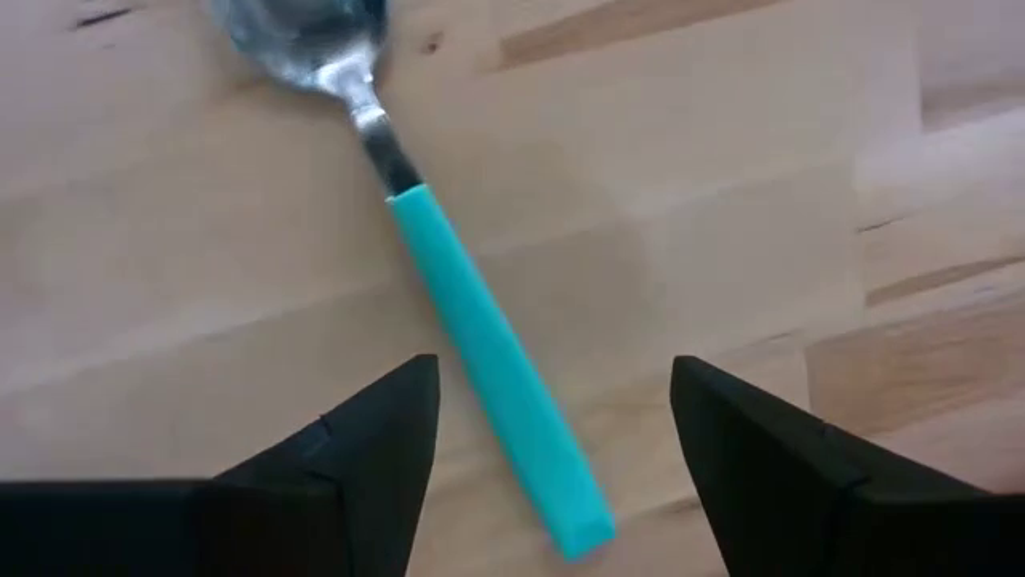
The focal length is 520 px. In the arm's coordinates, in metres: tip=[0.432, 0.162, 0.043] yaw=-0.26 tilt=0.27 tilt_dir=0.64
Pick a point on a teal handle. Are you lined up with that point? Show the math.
Teal handle: at (498, 369)
Spot straight below the gripper: (529, 341)
Error right in the picture: about -0.010 m
Error up in the picture: about -0.005 m
Picture right, in the arm's axes = (cos(yaw), sin(yaw)) = (cos(-0.26), sin(-0.26)) = (0.966, -0.257)
Picture up, in the arm's axes = (-sin(yaw), cos(yaw)) = (0.257, 0.966)
Move = error right * picture right + error up * picture up = -0.010 * (0.966, -0.257) + (-0.005) * (0.257, 0.966) = (-0.011, -0.002) m
Target = tip + move = (0.432, 0.162) + (-0.011, -0.002) = (0.421, 0.160) m
Length of the move = sqrt((-0.011)^2 + (-0.002)^2) = 0.011 m
Lined up (within 0.02 m)? 0.011 < 0.02, so yes
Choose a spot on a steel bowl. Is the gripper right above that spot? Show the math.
Steel bowl: at (305, 32)
Spot straight below the gripper: (529, 341)
Error right in the picture: about -0.055 m
Error up in the picture: about 0.078 m
Picture right, in the arm's axes = (cos(yaw), sin(yaw)) = (cos(-0.26), sin(-0.26)) = (0.966, -0.257)
Picture up, in the arm's axes = (-sin(yaw), cos(yaw)) = (0.257, 0.966)
Move = error right * picture right + error up * picture up = -0.055 * (0.966, -0.257) + 0.078 * (0.257, 0.966) = (-0.033, 0.089) m
Target = tip + move = (0.432, 0.162) + (-0.033, 0.089) = (0.399, 0.251) m
Length of the move = sqrt((-0.033)^2 + 0.089^2) = 0.095 m
Lined up (within 0.02 m)? 0.095 >= 0.02, so no
